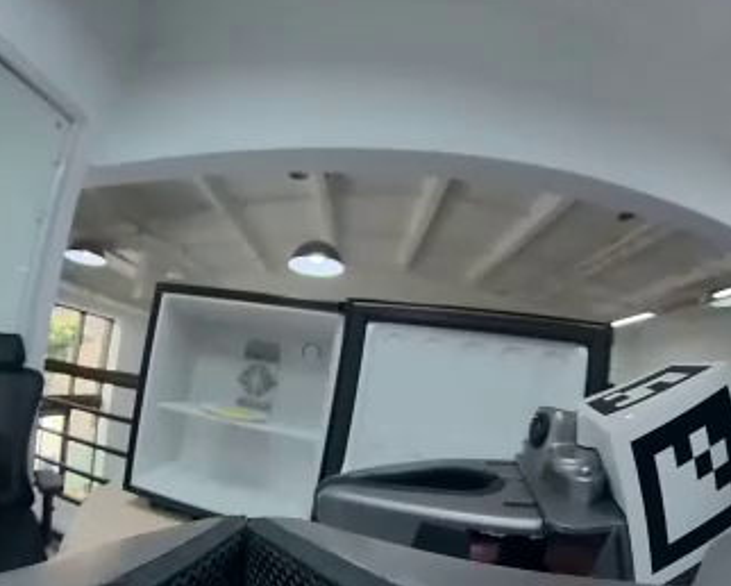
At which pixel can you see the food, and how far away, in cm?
[234,414], 61.3 cm

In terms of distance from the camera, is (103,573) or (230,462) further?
(230,462)

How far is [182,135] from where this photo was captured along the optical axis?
1626mm

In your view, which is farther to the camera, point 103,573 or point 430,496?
point 430,496

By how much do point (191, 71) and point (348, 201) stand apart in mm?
1784

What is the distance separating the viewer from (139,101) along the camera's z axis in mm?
1719

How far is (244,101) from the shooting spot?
1671mm

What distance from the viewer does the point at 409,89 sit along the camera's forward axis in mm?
1664

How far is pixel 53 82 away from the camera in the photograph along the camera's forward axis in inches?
46.73

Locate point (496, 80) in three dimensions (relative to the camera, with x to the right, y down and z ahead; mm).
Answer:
(696, -1039, 1685)

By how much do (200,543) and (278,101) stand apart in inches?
76.65

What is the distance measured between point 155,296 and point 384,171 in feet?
4.390

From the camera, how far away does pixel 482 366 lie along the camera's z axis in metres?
0.525

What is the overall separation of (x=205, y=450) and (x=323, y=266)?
247.1 centimetres

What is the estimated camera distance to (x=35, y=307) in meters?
1.172

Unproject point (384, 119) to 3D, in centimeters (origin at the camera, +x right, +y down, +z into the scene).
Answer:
(12.3, -80.5, 161.7)

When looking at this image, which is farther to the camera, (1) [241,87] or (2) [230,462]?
(1) [241,87]

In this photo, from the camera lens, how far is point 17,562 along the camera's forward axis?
1.351 feet
